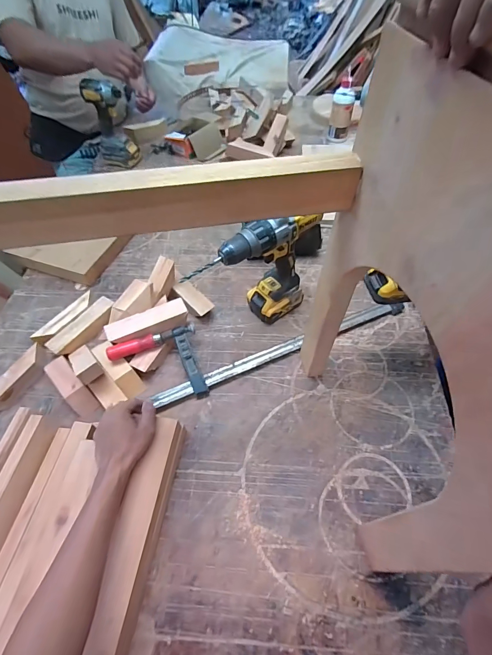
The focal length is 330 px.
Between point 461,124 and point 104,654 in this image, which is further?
point 104,654

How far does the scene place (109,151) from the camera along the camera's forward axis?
1094mm

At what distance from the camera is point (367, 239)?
355 millimetres

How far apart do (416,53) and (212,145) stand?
3.334 feet

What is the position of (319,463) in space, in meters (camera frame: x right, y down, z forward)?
(0.128, 0.236, 0.578)

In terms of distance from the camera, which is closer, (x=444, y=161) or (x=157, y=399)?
(x=444, y=161)

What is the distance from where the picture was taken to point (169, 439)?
1.791ft

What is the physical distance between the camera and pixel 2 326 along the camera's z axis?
2.477 feet

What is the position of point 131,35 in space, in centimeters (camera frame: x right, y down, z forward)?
(-43.1, -109.7, 125.2)

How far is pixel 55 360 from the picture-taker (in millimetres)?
674

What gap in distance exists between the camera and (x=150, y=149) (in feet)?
3.800

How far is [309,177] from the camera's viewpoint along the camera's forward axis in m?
0.352

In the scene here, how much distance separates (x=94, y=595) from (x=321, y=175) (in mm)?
539

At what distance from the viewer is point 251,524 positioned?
525 mm

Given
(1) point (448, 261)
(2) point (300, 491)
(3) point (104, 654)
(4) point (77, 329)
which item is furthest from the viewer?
(4) point (77, 329)

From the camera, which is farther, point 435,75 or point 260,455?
point 260,455

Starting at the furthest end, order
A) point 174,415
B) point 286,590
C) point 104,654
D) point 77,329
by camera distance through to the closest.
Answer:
point 77,329
point 174,415
point 286,590
point 104,654

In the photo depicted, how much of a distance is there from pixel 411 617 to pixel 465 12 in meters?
0.643

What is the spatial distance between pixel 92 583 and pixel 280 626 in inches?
10.23

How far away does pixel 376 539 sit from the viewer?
45.3cm

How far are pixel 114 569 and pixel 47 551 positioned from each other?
0.324 ft

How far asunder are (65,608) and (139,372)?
0.374 meters

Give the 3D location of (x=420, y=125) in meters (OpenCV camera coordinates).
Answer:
(0.132, -0.153, 0.252)
